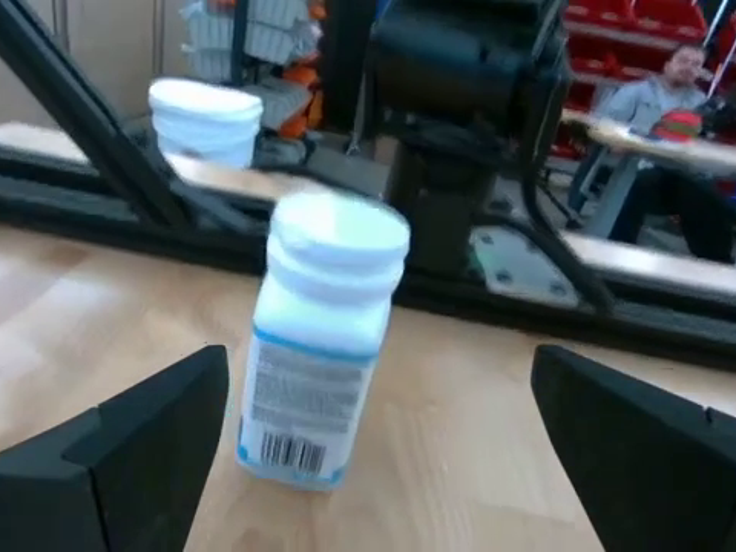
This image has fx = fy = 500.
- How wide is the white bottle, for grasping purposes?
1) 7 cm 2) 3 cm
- 2)
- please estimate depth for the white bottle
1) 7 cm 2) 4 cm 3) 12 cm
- 3)
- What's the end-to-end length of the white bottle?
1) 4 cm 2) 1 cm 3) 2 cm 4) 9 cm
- 4)
